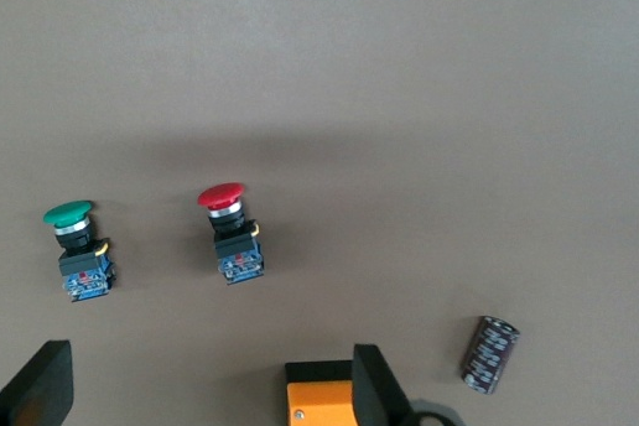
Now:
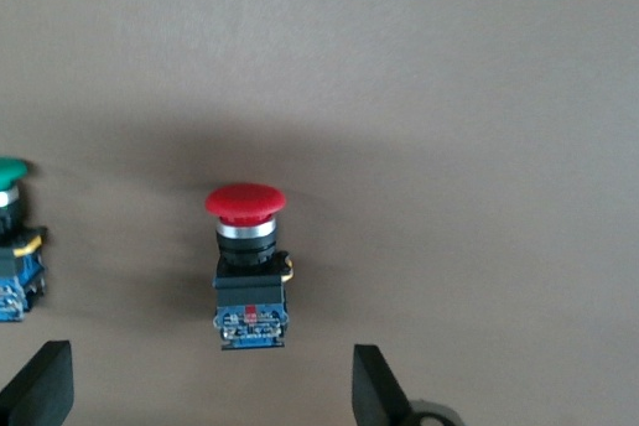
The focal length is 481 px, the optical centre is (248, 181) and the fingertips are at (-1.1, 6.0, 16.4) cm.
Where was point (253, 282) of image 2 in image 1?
[235, 240]
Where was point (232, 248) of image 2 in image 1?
[218, 223]
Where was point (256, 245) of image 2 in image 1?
[232, 218]
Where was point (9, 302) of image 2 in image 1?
[98, 284]
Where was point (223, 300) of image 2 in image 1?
[221, 254]
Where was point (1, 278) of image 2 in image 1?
[91, 270]
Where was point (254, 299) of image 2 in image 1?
[238, 250]
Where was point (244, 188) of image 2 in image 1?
[219, 186]
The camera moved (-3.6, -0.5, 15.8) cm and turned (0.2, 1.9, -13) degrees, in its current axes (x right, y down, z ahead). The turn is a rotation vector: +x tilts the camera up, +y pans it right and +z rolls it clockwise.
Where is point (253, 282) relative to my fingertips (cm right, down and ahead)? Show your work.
In image 1: (235, 240)
Lens distortion: small
Corrected for the turn = (235, 240) rotated by (-0.2, -1.9, 13) degrees = (206, 236)
Disparity in x = 206 - 253 = -47 px
Pixels from centre = 206 - 248 = -42 px
Depth = (focal length × move right - pixels from centre × move ahead) / disparity = (481 × (-3.6) - (-42) × 15.8) / (-47) = (-1731.6 - (-663.6)) / (-47) = -1068 / (-47) = 22.7 cm
Right of the camera = (x - centre x) × depth / focal length = (253 - 248) × 22.7 / 481 = 0.2 cm
Down from the camera = (y - centre y) × depth / focal length = (282 - 181) × 22.7 / 481 = 4.8 cm
From the fingertips = (right, down, depth) - fingertips = (0.2, 4.8, 22.7) - (-1.1, 6.0, 16.4) = (1.3, -1.2, 6.3) cm
Would closing now pinch that exact spot? no
